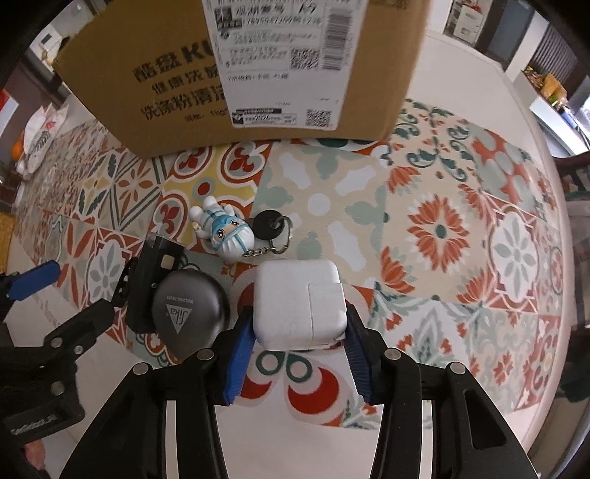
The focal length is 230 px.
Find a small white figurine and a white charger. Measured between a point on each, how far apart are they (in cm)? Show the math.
Small white figurine: pixel (230, 235), depth: about 12.6 cm
White charger: pixel (299, 305), depth: about 9.8 cm
Difference across the image: about 5.2 cm
Depth difference = 12.6 - 9.8 = 2.8 cm
Total distance = sqrt(difference across the image^2 + depth difference^2) = sqrt(5.2^2 + 2.8^2) = 5.9 cm
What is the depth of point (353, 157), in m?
0.16
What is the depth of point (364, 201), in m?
0.15
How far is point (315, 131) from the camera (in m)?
0.15
